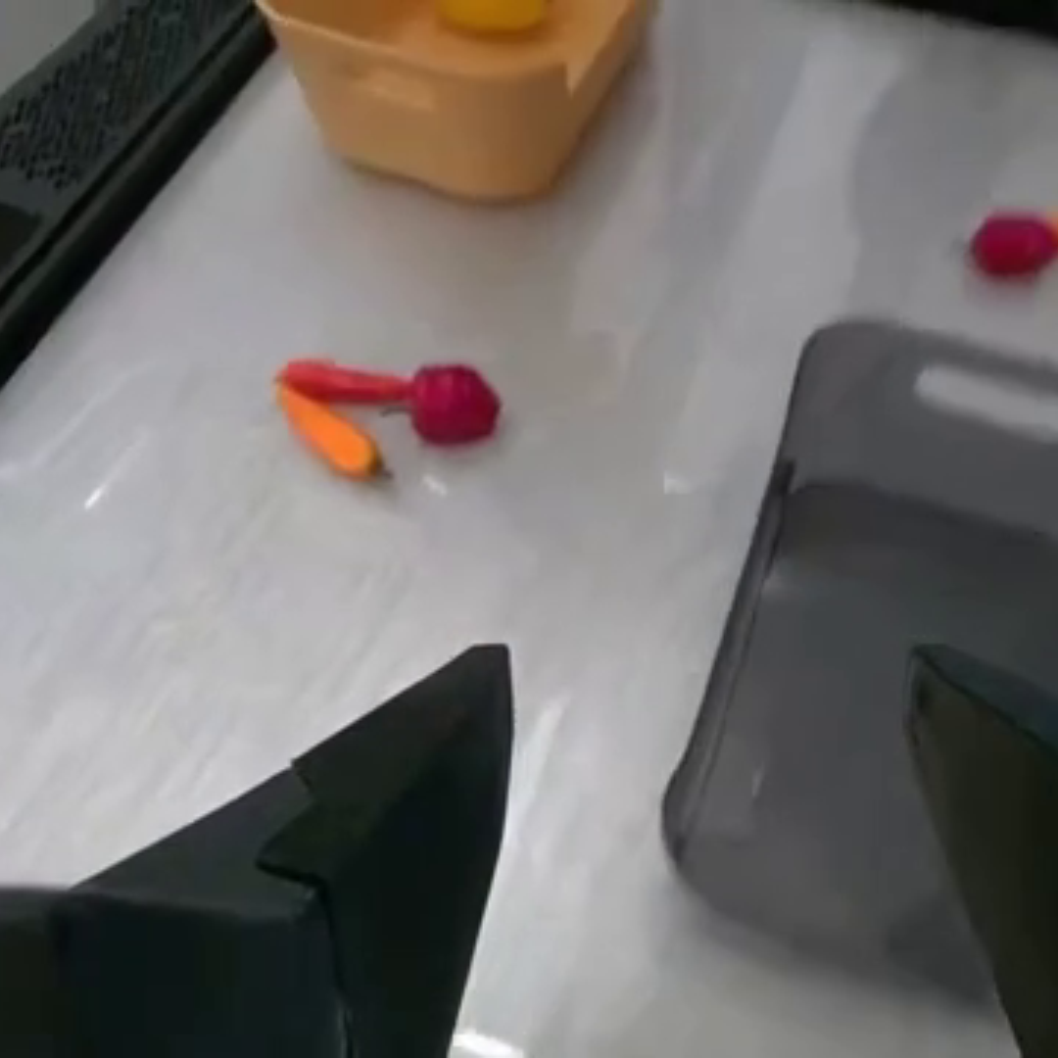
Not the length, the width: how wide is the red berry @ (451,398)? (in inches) About 1.3 inches, judging by the image.
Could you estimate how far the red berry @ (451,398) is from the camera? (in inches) About 14.4 inches from the camera.
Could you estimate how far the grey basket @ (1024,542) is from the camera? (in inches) 14.3 inches or so.
